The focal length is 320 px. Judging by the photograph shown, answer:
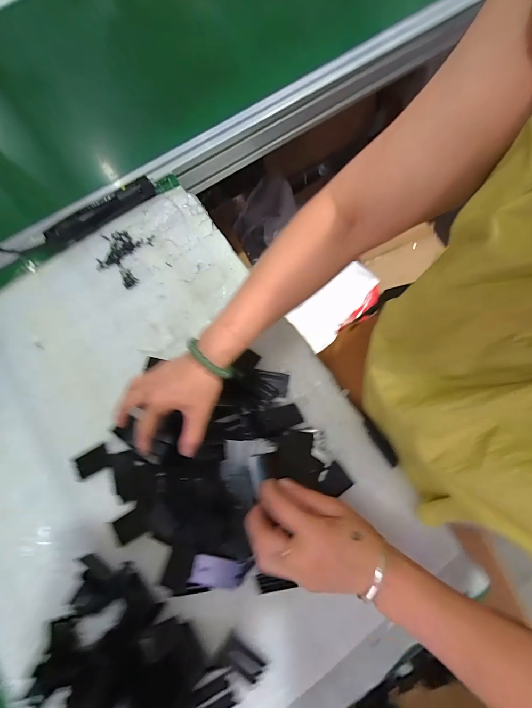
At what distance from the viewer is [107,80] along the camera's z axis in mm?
895

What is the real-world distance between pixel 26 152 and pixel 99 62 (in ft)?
1.117

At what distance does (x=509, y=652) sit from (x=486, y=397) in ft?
0.667

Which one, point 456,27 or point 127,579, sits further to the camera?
point 456,27

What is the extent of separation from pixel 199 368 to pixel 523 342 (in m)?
0.269

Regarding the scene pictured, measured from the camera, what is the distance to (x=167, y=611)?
0.403 metres

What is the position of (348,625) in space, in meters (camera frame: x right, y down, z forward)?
(0.100, 0.329, 0.390)

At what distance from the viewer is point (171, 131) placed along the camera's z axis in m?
1.218

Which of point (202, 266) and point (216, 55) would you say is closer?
point (202, 266)

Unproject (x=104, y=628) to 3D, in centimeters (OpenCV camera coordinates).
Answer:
(-20.0, 34.1, 40.0)

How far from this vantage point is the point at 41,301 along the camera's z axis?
51.4 centimetres

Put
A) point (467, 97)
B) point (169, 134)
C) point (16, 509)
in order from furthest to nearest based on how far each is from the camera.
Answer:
point (169, 134), point (16, 509), point (467, 97)

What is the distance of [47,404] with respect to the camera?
477 mm

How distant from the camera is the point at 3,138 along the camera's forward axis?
905 millimetres

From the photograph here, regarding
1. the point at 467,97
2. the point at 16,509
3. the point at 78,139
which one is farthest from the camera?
the point at 78,139

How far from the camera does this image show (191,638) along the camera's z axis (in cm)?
39.5

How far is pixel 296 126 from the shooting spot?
67.1cm

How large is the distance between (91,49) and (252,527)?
113.7 centimetres

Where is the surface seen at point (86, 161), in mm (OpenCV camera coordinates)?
(-591, -634, 1059)

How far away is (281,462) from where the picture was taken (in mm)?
425

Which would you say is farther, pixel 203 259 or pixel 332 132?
pixel 332 132

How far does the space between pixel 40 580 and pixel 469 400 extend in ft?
1.794

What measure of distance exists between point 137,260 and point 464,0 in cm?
84.9
